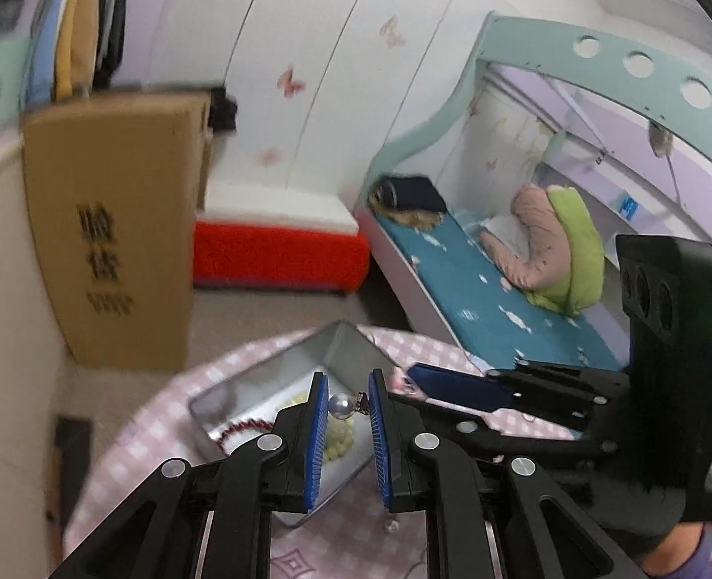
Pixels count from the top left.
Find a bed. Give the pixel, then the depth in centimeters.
(493, 296), 121.2 cm
